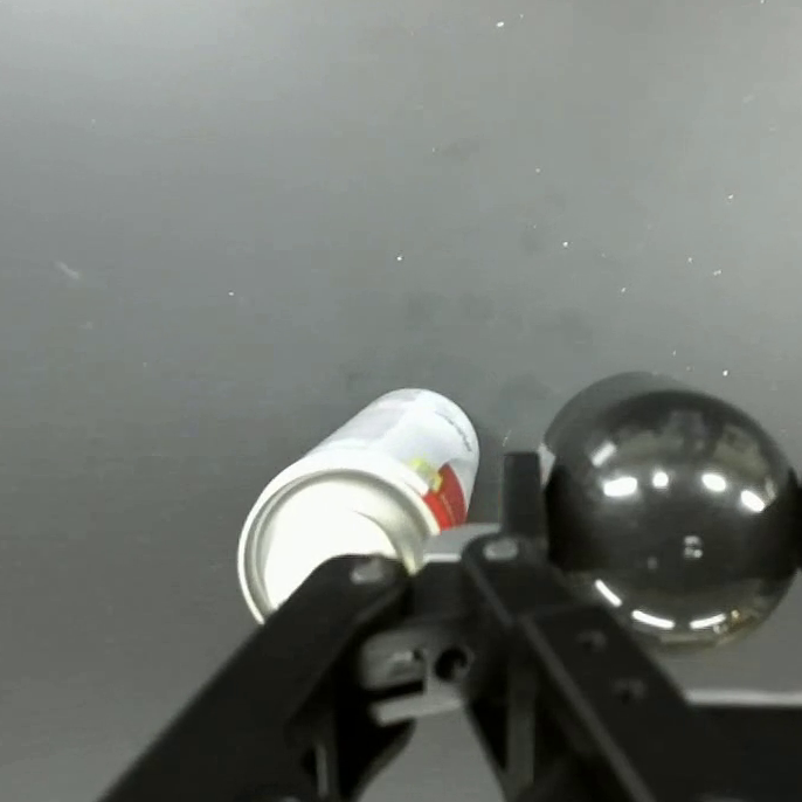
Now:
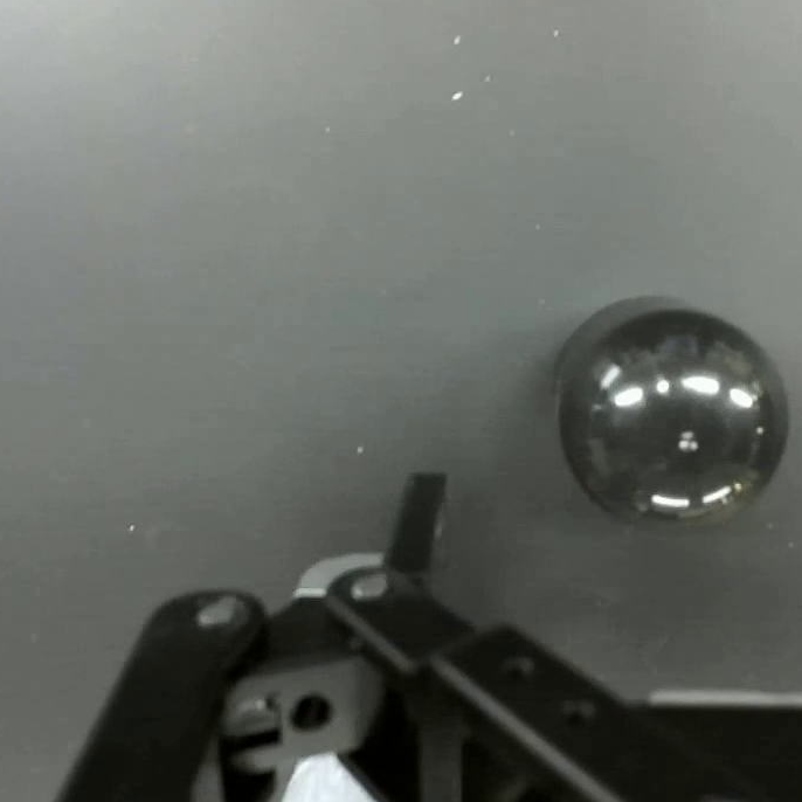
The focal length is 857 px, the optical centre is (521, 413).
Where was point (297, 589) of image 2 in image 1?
[339, 353]
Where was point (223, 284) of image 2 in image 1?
[324, 129]
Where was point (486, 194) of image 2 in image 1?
[510, 92]
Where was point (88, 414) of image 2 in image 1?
[214, 207]
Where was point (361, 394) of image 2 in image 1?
[405, 219]
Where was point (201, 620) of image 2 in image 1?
on the gripper
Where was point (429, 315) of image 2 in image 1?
[460, 169]
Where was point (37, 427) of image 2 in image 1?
[178, 212]
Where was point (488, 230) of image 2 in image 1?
[507, 117]
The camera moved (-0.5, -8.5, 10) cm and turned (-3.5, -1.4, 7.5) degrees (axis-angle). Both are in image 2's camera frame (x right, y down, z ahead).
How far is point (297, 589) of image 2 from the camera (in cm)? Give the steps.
In image 1: (339, 353)
Lens distortion: small
Corrected for the turn = (339, 353) rotated by (3.5, 1.4, -7.5) degrees = (350, 324)
Disparity in y = 324 − 589 = -265 px
Pixels from centre = 324 − 413 = -89 px
Depth = (focal length × move down − pixels from centre × move ahead) ÷ disparity = (857 × (-8.5) − (-89) × 10) ÷ (-265) = (-7284.5 − (-890)) ÷ (-265) = -6394.5 ÷ (-265) = 24.1 cm
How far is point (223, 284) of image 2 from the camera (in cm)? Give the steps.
In image 1: (324, 129)
Lens distortion: small
Corrected for the turn = (324, 129) rotated by (3.5, 1.4, -7.5) degrees = (303, 99)
Disparity in y = 99 − 284 = -185 px
Pixels from centre = 99 − 413 = -314 px
Depth = (focal length × move down − pixels from centre × move ahead) ÷ disparity = (857 × (-8.5) − (-314) × 10) ÷ (-185) = (-7284.5 − (-3140)) ÷ (-185) = -4144.5 ÷ (-185) = 22.4 cm
